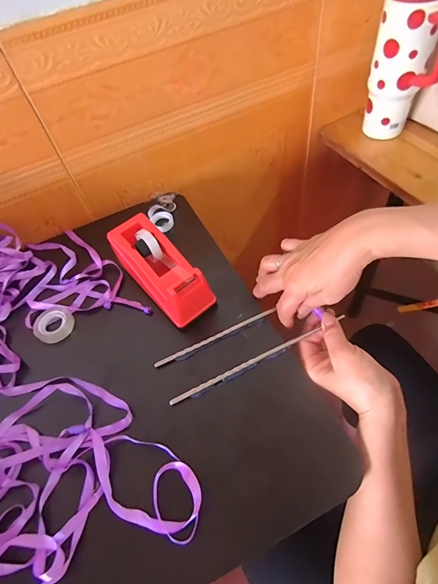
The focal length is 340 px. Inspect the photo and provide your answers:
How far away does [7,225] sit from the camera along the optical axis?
52.5cm

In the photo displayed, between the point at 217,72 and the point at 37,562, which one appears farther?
the point at 217,72

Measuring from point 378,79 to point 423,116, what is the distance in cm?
14.4

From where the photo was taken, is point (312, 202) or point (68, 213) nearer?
point (68, 213)

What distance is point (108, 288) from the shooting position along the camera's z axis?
474 millimetres

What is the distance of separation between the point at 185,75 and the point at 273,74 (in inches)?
6.19

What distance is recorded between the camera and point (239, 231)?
79.4 centimetres

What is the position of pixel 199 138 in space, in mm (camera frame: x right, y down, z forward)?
(-35, -269, 592)

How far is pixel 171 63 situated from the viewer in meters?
0.48

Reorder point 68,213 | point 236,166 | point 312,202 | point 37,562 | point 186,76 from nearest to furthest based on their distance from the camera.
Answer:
1. point 37,562
2. point 186,76
3. point 68,213
4. point 236,166
5. point 312,202

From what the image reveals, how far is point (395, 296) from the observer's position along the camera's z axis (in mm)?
1117

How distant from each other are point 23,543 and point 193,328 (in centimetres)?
25.7

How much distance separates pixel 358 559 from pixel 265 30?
0.65m

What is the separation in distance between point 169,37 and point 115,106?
11.6 cm

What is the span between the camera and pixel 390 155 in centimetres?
60.8

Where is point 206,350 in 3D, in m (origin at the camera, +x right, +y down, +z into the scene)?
(-0.014, 0.069, 0.400)

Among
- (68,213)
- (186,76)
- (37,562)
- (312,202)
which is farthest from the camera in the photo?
(312,202)

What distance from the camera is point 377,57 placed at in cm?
54.2

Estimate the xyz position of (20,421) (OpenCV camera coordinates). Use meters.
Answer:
(-0.224, 0.145, 0.380)

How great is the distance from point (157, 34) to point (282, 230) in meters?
0.53

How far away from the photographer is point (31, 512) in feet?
1.07

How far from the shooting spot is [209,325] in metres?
0.42

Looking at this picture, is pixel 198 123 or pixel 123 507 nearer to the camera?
pixel 123 507
